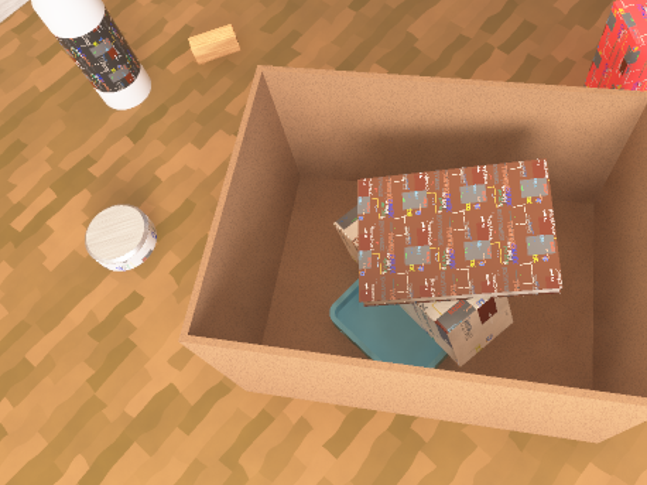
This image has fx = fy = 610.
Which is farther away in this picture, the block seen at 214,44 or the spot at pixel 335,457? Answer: The block seen at 214,44
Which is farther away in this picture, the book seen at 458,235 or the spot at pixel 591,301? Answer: The spot at pixel 591,301
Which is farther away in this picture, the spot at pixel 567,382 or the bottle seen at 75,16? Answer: The bottle seen at 75,16
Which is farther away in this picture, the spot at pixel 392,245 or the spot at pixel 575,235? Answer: The spot at pixel 575,235
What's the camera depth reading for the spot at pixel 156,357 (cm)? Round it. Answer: 77 centimetres
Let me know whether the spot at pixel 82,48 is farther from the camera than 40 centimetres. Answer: Yes
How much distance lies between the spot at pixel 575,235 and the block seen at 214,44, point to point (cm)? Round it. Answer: 59 centimetres
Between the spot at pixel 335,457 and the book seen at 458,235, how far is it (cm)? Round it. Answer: 29 centimetres
